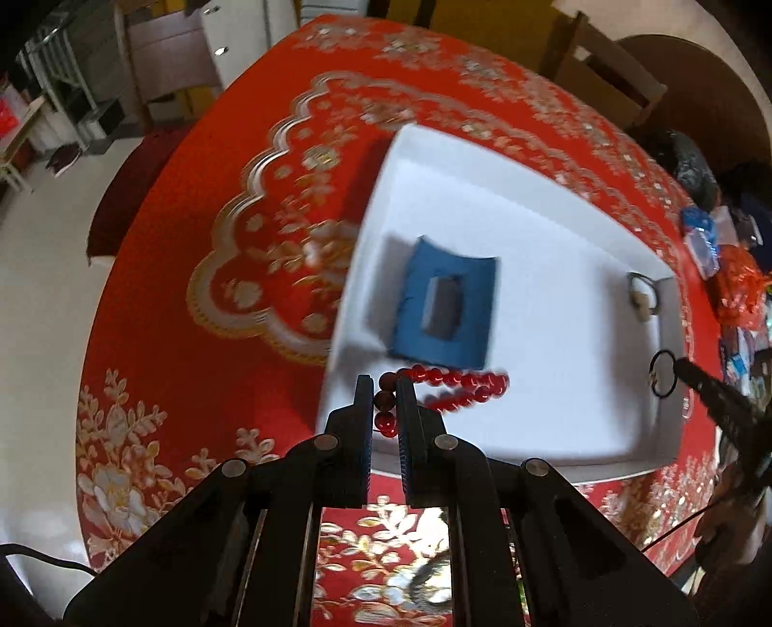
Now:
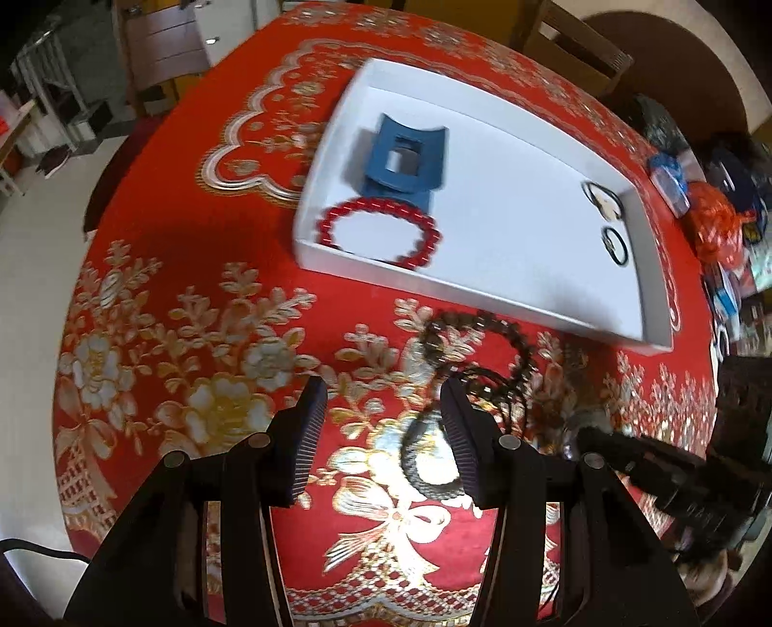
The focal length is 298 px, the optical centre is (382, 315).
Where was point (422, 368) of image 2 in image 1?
[439, 527]
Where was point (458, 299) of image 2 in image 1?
hidden
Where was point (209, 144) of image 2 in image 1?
[200, 246]
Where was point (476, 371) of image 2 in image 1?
hidden
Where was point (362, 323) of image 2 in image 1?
[383, 495]
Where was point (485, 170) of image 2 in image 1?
[528, 288]
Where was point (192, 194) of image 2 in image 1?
[187, 327]
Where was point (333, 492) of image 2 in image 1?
[352, 611]
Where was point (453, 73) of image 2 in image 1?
[494, 127]
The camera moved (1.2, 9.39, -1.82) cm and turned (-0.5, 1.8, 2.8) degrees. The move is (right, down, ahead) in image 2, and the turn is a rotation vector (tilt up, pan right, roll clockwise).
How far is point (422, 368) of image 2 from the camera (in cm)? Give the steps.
Same point in image 1: (439, 527)
Lens distortion: too large to triangulate
Estimated depth ≈ 16.3 cm
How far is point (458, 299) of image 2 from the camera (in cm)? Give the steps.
Same point in image 1: hidden, so can't triangulate
Estimated depth ≈ 16.9 cm
